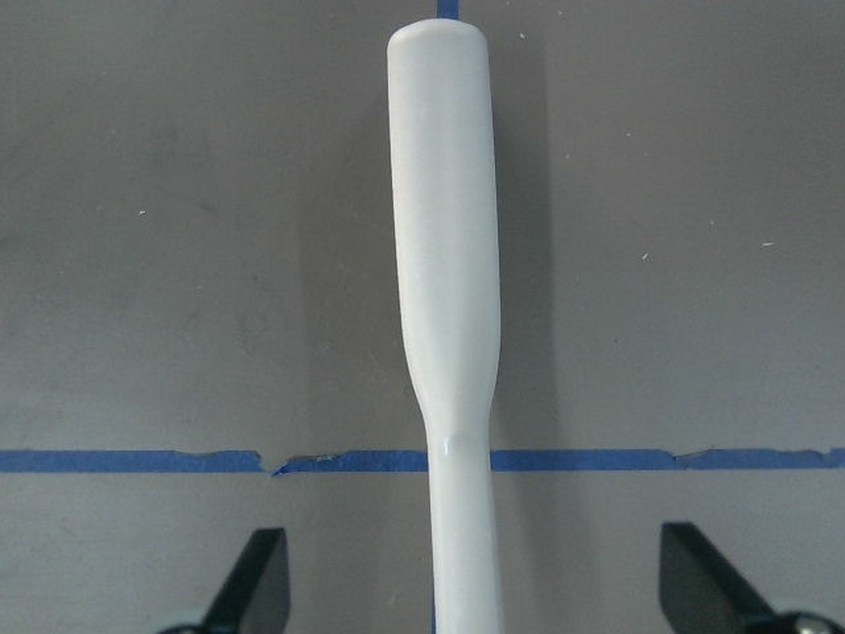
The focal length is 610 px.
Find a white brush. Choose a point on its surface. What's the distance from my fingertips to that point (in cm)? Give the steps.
Where the fingertips would meet: pixel (470, 540), depth ≈ 16.0 cm
White brush: pixel (449, 263), depth ≈ 22.8 cm
Ahead = object depth - fingertip depth = 22.8 - 16.0 = 6.8 cm
Right of the fingertips ≈ -0.3 cm
Down from the fingertips ≈ -7.8 cm
Distance = √(ahead² + right² + down²) = √(6.8² + (-0.3)² + (-7.8)²) = 10.4 cm
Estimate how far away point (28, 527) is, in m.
0.27
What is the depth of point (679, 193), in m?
0.28
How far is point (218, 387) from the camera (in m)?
0.28
